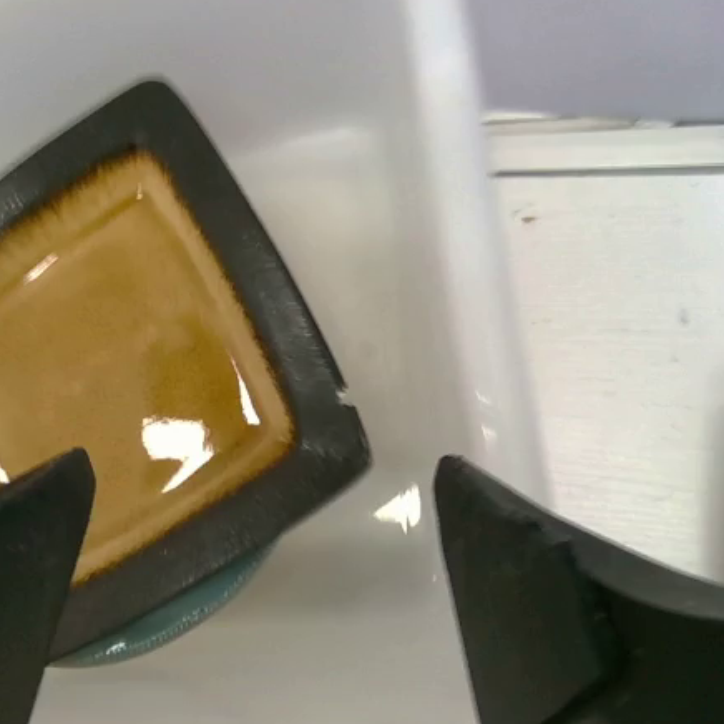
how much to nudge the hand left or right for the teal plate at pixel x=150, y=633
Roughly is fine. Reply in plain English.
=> Roughly 5 cm left.
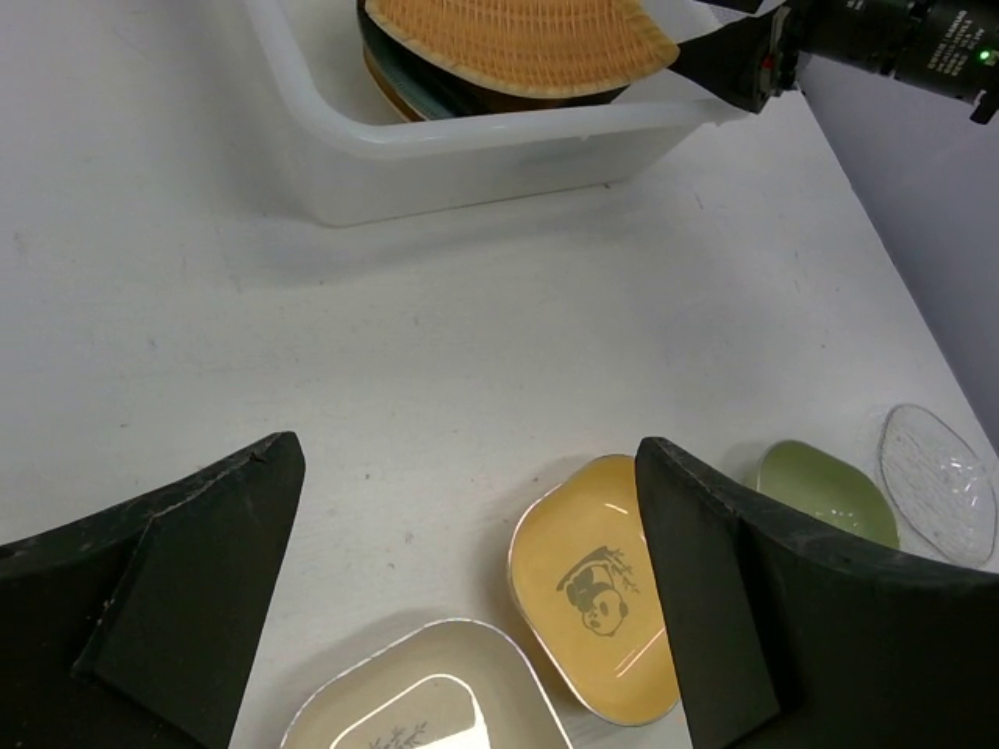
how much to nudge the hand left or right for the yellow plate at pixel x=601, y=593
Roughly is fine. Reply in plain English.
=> Roughly 8 cm right.
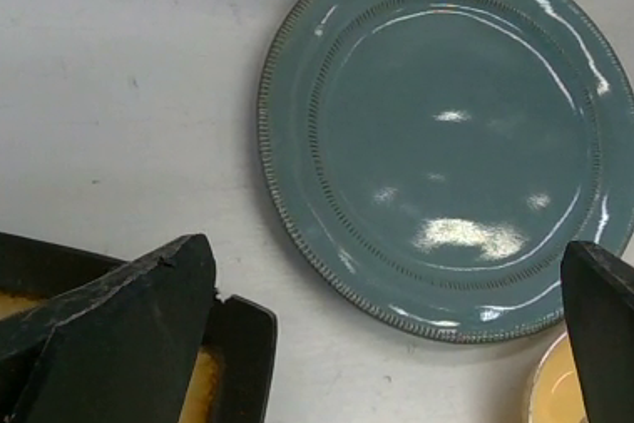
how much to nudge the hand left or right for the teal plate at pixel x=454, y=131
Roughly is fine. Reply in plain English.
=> Roughly 3 cm right.
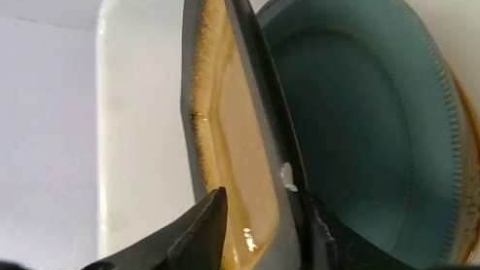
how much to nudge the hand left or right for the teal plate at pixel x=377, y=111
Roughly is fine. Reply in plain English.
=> Roughly 5 cm right.
